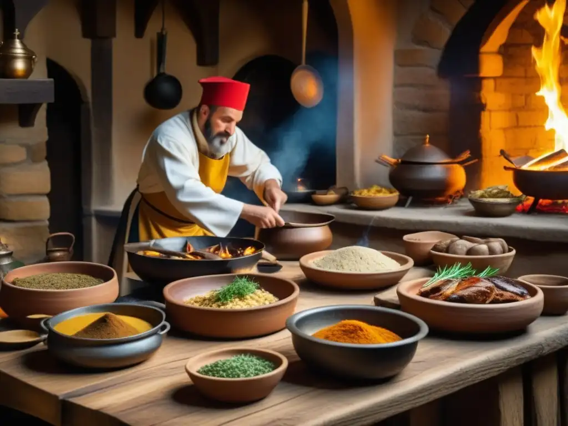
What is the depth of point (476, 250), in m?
2.40
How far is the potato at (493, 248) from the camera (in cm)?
241.8
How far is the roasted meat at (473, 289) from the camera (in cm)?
190.6
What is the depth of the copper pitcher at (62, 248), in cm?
345.3
